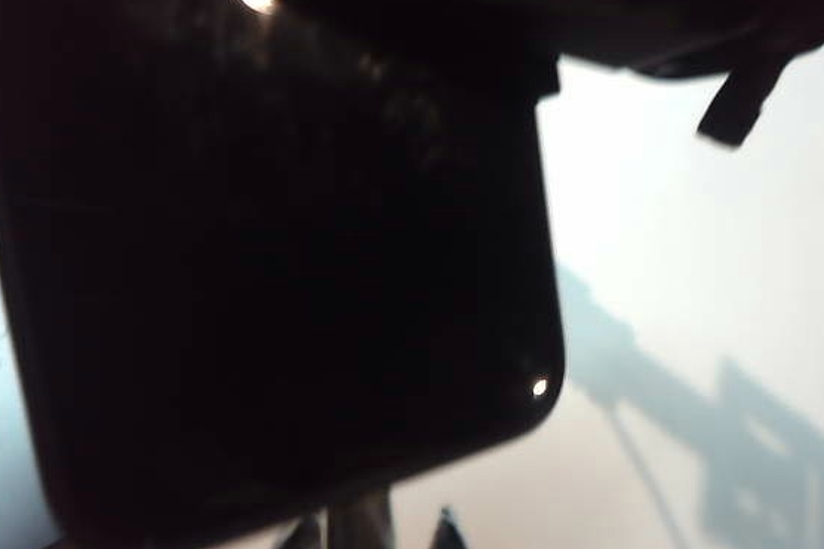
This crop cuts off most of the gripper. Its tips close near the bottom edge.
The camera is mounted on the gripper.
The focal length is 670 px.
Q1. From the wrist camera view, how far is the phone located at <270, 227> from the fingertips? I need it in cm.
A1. 4.6

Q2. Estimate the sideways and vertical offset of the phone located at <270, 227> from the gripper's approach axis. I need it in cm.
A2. left by 1.4 and up by 4.0

